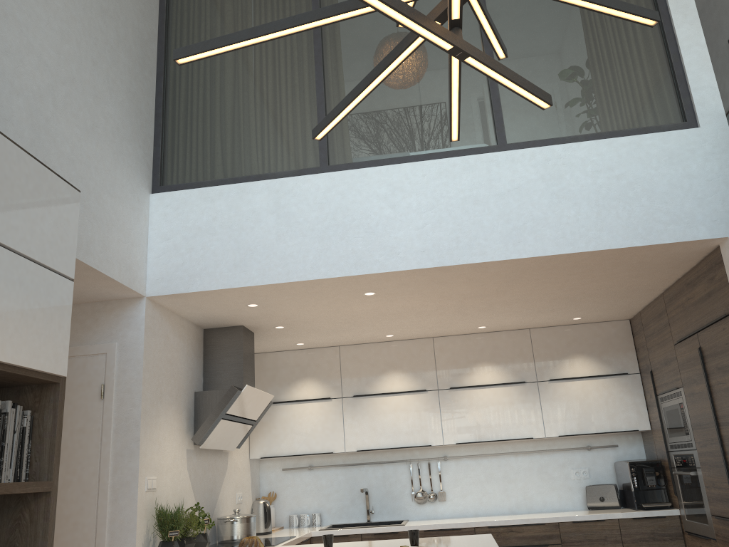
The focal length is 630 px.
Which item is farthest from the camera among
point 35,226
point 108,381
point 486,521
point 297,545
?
point 486,521

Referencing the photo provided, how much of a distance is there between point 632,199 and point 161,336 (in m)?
3.03

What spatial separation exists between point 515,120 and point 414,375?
2.55 m

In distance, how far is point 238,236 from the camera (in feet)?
13.0

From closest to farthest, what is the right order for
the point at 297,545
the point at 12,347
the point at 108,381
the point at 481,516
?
1. the point at 12,347
2. the point at 108,381
3. the point at 297,545
4. the point at 481,516

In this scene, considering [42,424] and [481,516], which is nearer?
[42,424]

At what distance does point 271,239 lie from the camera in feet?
12.9

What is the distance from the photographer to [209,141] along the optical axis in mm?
4250

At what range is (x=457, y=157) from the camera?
12.9 feet

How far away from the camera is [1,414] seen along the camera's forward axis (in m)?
2.24

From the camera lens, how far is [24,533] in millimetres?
2265

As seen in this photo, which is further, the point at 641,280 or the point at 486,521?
the point at 486,521

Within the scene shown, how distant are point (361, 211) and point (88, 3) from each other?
196cm

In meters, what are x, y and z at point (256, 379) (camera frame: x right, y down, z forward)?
(-0.99, 0.98, 5.81)

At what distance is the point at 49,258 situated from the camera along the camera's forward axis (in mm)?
2398

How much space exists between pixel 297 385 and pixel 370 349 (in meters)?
0.74

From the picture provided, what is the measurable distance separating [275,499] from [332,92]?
144 inches

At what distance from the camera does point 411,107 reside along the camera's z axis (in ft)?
13.5

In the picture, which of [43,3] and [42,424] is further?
[43,3]

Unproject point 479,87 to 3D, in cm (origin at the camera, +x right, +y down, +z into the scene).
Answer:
(75, -121, 410)

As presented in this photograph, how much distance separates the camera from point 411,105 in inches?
162

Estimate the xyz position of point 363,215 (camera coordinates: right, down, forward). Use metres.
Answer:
(-0.01, -0.36, 3.89)

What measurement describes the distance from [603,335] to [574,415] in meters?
0.75
